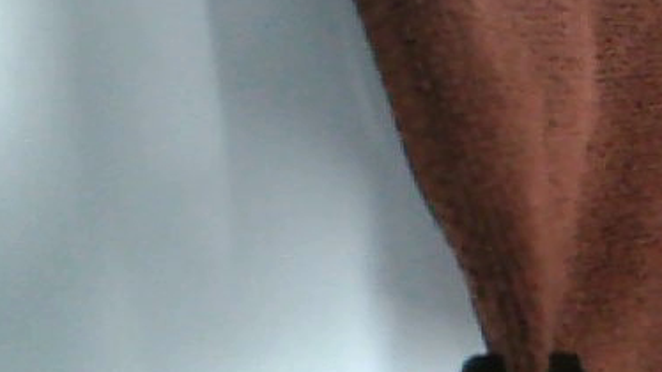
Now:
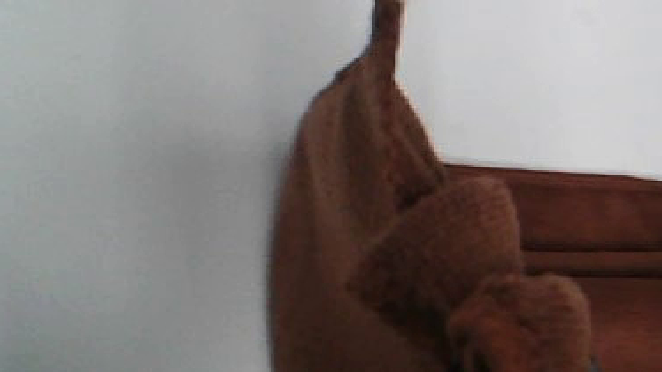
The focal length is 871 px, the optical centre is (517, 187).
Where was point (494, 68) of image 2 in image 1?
out of view
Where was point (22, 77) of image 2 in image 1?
out of view
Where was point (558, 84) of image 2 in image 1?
out of view
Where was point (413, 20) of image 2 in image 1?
out of view
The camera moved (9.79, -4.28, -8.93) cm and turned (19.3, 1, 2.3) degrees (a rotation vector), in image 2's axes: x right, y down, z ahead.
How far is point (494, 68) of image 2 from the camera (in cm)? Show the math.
In image 1: out of view, so can't triangulate
Depth ~ 30.0 cm
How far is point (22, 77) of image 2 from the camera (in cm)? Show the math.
In image 1: out of view, so can't triangulate
Depth ~ 24.0 cm
